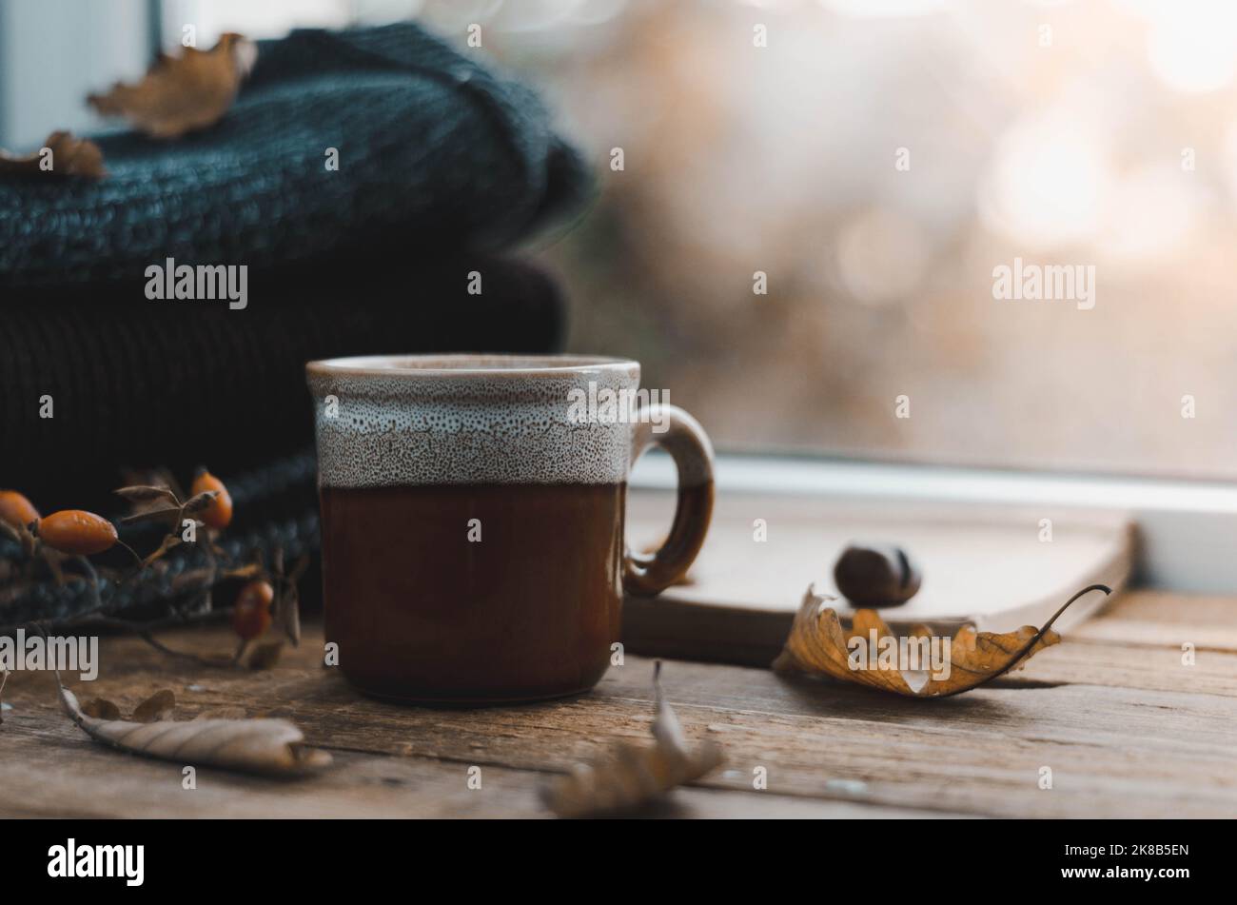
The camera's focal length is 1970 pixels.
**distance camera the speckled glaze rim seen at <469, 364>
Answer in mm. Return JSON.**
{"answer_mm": 554}

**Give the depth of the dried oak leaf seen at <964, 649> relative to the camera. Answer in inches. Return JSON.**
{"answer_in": 20.1}

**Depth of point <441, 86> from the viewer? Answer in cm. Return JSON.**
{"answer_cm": 63.6}

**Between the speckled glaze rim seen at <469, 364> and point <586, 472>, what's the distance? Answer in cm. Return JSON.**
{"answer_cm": 6.6}

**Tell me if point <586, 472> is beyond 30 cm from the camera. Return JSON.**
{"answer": true}

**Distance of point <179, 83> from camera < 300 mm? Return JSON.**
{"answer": false}

